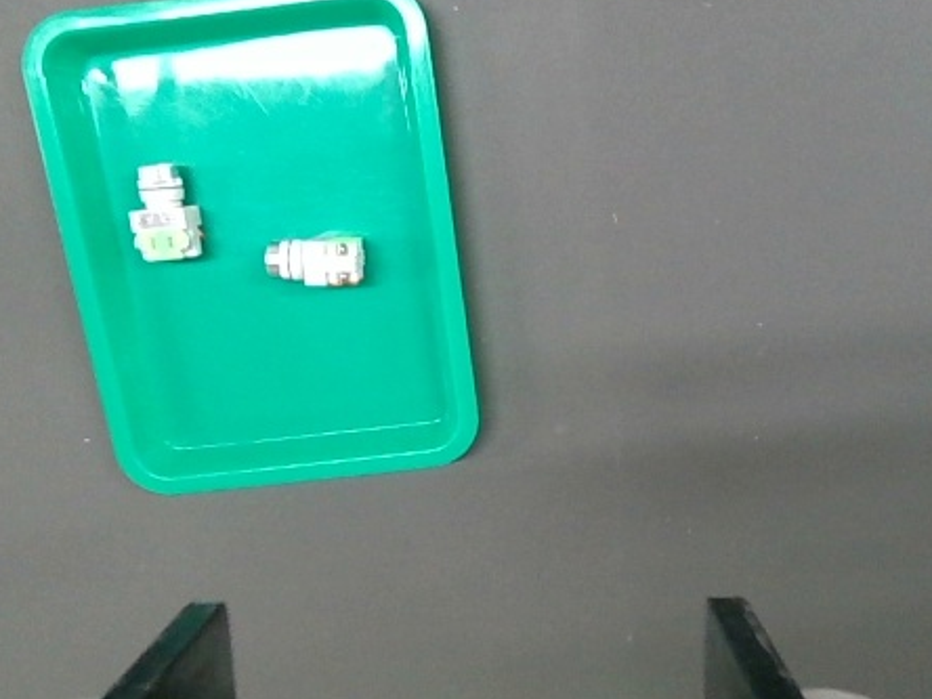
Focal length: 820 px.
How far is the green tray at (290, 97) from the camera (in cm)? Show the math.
Physical size ≈ 26.4 cm
Opposite edges: (68, 263), (449, 212)
Apparent size = √((449 - 68)² + (263 - 212)²) = 384 px
Depth = focal length · physical size / apparent size = 820 · 26.4 / 384 = 56.4 cm
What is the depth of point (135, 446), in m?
0.59
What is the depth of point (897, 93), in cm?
55.3
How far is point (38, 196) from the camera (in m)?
0.57
